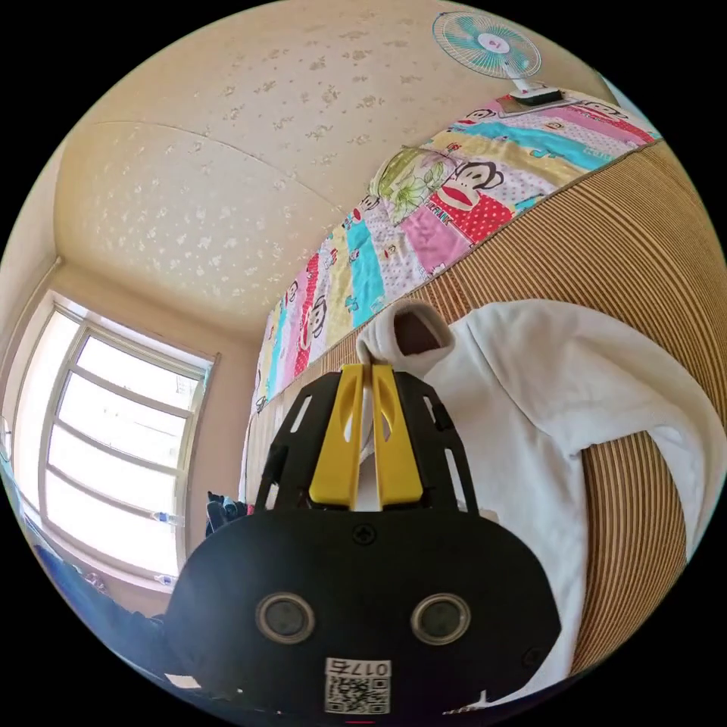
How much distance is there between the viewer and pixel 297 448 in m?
0.073

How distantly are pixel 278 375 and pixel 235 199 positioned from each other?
123.3 cm

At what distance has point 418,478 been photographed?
64 mm

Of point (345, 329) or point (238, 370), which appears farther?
point (238, 370)

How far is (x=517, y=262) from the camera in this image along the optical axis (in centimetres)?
32.0

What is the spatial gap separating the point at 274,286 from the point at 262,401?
1006 mm

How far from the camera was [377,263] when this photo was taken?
29.05 inches

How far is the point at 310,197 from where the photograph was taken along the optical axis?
107.4 centimetres

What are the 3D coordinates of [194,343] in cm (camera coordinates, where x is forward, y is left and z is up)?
(183.1, 172.7, 28.3)

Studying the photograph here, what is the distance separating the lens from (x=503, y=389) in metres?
0.261

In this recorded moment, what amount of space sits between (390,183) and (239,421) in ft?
7.045

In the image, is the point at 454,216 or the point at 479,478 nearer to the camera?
the point at 479,478

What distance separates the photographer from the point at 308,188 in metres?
1.024

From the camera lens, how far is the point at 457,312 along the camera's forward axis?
41.2 cm

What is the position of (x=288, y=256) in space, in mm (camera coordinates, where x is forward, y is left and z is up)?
(1445, 538, 870)

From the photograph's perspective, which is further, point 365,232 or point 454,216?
point 365,232

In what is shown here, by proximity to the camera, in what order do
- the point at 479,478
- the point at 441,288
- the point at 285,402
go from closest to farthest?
the point at 479,478
the point at 441,288
the point at 285,402

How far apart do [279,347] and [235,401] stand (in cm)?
98.1

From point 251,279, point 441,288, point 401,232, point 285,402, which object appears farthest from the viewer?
point 251,279

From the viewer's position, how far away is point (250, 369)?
6.854 feet

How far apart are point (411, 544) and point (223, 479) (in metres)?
2.192

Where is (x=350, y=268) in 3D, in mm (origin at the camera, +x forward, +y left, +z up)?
(889, 41, 454)

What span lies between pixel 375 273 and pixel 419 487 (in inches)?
30.29
